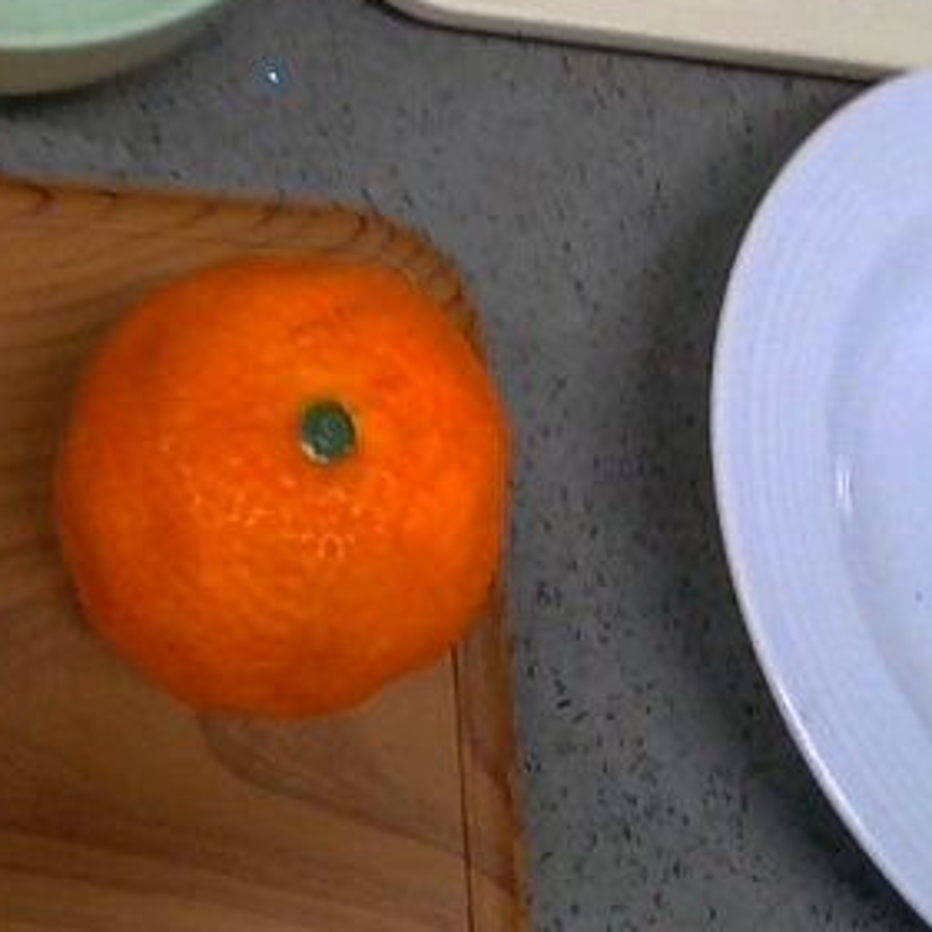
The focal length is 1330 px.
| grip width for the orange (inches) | 2.7 |
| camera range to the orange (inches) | 7.2 |
